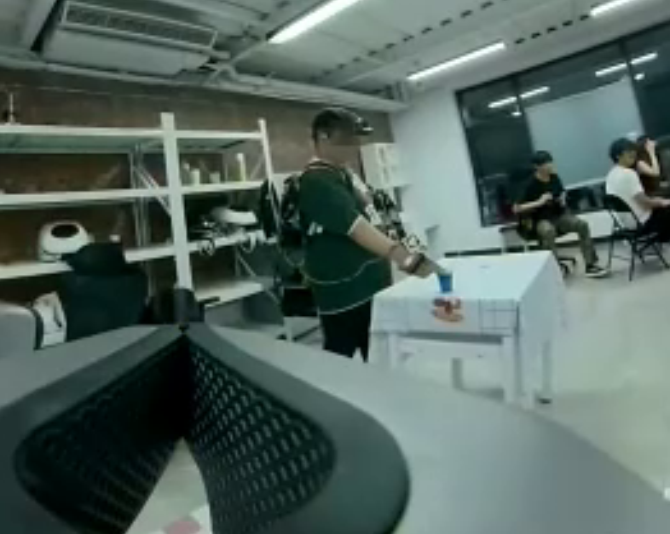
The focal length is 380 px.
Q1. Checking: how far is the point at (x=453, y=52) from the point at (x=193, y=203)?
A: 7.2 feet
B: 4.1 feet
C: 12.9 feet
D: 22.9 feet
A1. C

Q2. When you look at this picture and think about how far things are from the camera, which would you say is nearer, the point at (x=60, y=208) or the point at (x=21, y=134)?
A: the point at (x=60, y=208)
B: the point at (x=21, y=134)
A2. B

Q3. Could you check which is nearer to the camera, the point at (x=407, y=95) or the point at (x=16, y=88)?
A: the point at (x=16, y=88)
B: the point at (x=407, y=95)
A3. A

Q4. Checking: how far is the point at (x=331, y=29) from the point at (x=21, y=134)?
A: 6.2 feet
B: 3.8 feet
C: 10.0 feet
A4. C

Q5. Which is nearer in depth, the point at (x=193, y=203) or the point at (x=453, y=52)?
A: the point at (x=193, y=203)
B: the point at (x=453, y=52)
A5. A

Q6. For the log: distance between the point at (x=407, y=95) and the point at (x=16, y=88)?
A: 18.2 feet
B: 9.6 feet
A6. A

